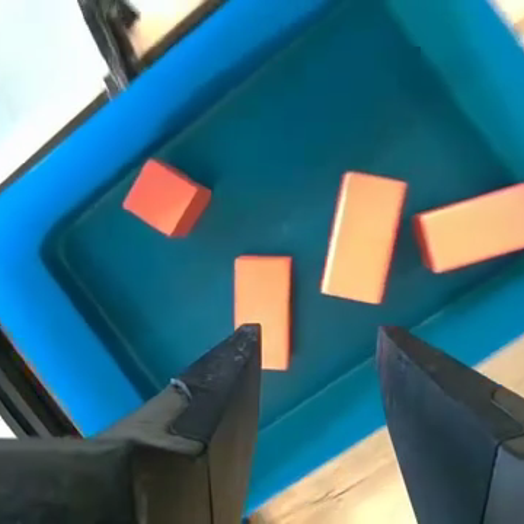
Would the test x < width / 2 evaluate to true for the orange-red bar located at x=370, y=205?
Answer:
no
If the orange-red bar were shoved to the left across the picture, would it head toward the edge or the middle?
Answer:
the middle
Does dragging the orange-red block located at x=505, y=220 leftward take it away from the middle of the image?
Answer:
no
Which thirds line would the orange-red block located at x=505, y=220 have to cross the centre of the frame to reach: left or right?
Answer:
left
